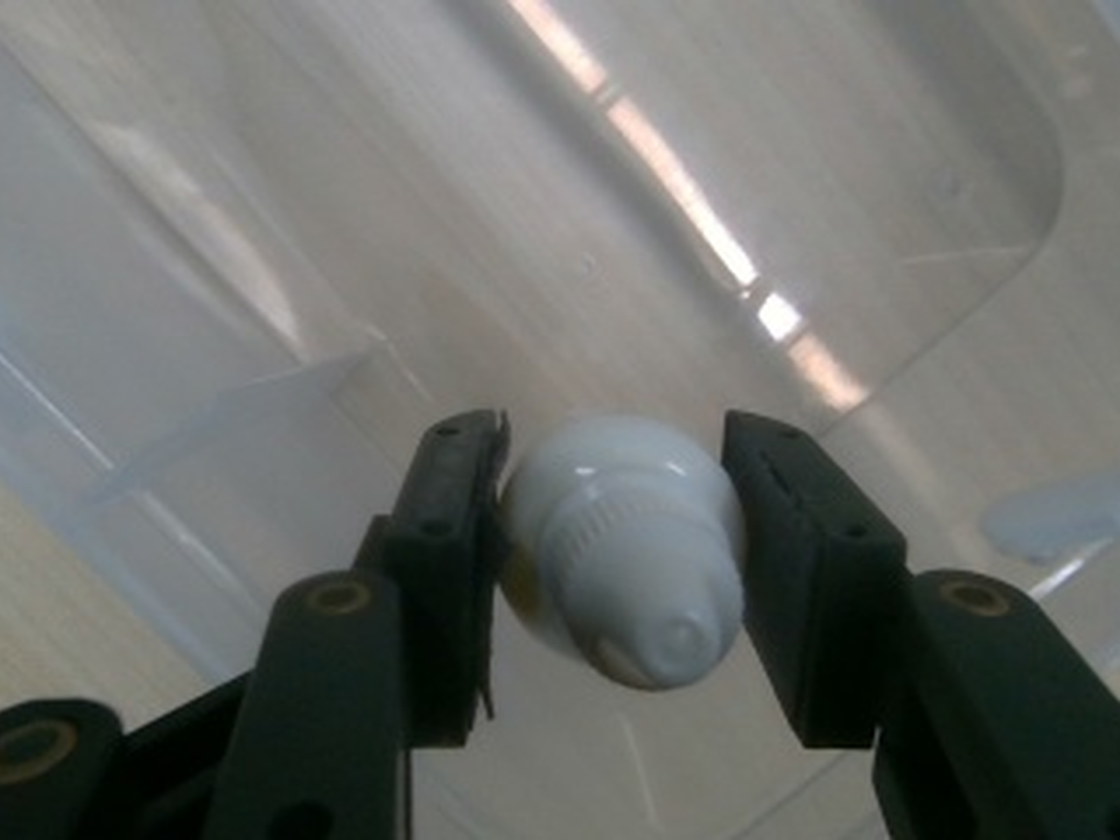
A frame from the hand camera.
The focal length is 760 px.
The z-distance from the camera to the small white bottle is 8cm.
